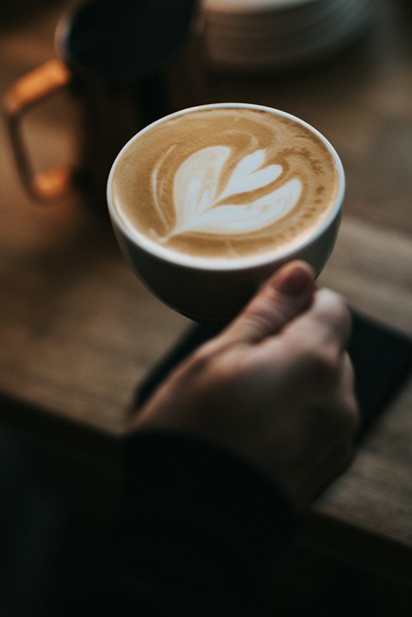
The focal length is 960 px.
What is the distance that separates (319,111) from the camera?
2.24 ft

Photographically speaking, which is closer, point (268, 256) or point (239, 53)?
point (268, 256)

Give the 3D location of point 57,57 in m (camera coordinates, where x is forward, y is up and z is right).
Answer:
(0.74, 0.20, -0.12)

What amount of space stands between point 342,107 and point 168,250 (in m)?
0.36

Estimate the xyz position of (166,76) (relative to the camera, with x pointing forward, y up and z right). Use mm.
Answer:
(525, 129, -22)

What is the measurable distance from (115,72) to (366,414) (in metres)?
0.24

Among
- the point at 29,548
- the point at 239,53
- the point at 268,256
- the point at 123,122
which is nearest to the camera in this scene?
the point at 268,256

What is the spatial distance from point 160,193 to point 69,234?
27 cm

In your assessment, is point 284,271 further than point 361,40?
No

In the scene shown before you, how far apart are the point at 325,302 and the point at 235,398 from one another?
0.19 ft

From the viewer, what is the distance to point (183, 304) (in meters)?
0.40

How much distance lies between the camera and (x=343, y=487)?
0.52 m

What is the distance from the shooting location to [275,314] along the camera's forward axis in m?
0.39

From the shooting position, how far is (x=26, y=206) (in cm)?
67

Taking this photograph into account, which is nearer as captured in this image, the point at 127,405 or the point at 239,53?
the point at 127,405

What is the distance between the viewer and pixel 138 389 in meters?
0.56

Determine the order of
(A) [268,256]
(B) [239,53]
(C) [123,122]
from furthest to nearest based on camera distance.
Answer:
(B) [239,53] → (C) [123,122] → (A) [268,256]

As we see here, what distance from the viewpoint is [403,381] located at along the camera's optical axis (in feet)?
1.81

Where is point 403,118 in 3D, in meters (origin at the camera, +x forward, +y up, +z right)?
(0.68, 0.14, 0.14)

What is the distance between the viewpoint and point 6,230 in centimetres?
66

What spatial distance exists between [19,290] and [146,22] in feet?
0.63

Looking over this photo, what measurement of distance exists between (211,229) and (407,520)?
0.22 meters

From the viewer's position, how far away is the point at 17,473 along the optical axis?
3.55 ft
